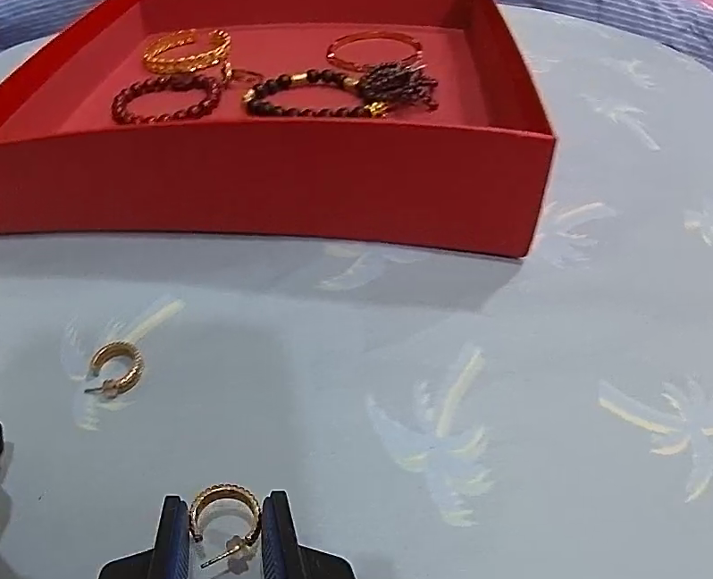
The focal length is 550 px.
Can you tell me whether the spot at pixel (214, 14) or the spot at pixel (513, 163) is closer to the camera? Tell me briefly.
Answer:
The nearer one is the spot at pixel (513, 163).
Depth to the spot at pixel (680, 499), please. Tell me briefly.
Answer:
0.137 meters, roughly.
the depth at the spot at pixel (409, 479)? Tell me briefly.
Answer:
The depth is 0.142 meters.
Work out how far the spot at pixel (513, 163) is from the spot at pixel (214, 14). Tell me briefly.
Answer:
They're about 0.292 meters apart.
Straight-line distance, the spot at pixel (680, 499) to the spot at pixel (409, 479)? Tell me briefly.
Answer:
My estimate is 0.086 meters.
